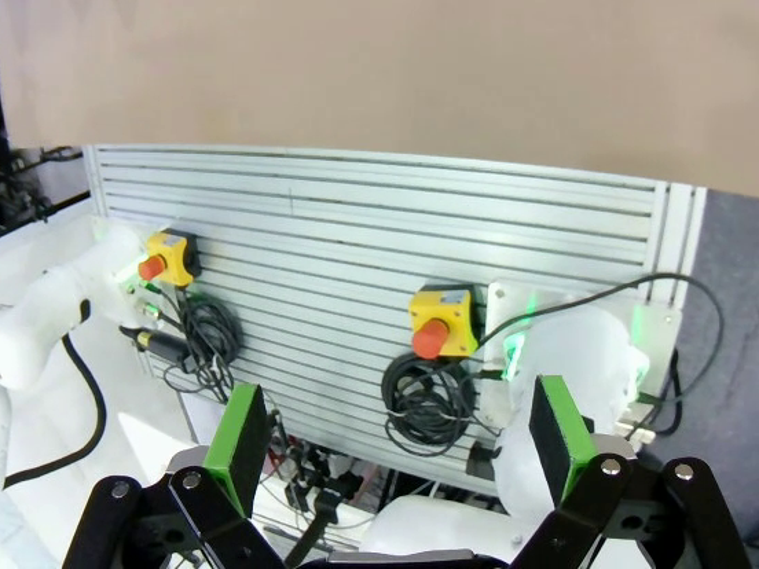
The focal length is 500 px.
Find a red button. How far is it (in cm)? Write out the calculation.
Location: (429, 338)
Opposite edges: (420, 356), (439, 320)
Apparent size = sqrt((439 - 420)**2 + (356 - 320)**2) = 41 px
True size ~ 5.0 cm
Distance from the camera = focal length * true size / apparent size = 500 * 5.0 / 41 = 61.0 cm
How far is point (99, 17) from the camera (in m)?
0.53
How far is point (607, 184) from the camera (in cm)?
51.0
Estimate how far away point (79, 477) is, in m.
1.01
